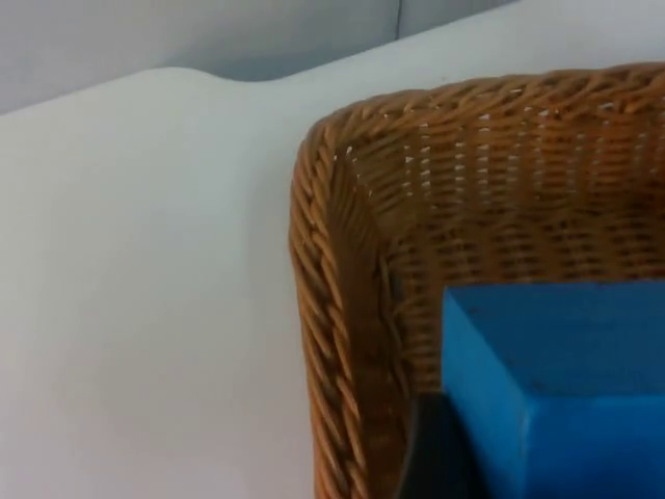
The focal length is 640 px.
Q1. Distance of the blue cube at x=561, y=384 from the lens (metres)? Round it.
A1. 0.08 m

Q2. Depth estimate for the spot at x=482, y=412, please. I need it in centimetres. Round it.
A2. 9 cm

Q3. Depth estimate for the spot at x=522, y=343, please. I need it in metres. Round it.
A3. 0.09 m

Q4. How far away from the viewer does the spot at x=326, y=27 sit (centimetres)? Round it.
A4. 34 cm

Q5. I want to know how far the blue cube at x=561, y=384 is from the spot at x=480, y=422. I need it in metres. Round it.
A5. 0.02 m

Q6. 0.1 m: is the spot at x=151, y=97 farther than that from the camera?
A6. yes

